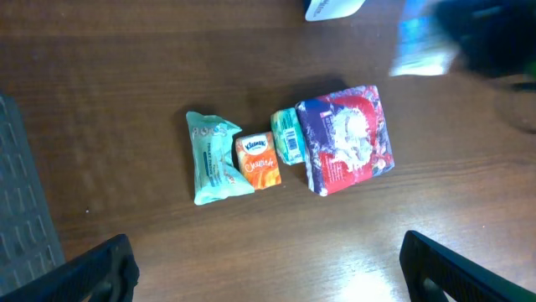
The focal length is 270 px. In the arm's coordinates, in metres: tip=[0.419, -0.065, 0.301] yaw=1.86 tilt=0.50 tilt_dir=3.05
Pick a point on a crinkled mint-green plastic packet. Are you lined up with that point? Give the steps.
Crinkled mint-green plastic packet: pixel (220, 181)
Spot straight below the gripper: (227, 178)
Error right in the image ≈ -0.009 m
Error up in the image ≈ -0.005 m
Image right, in the arm's axes = (cos(yaw), sin(yaw)) = (cos(1.86), sin(1.86)) = (-0.285, 0.958)
Image up, in the arm's axes = (-sin(yaw), cos(yaw)) = (-0.958, -0.285)
Move = error right · image right + error up · image up = -0.009 · (-0.285, 0.958) + (-0.005) · (-0.958, -0.285) = (0.007, -0.007) m
Goal = tip + move = (0.419, -0.065) + (0.007, -0.007) = (0.426, -0.072) m
Distance to move = √(0.007² + (-0.007)²) = 0.010 m
Lined up (within 0.02 m)? 0.010 < 0.02, so yes
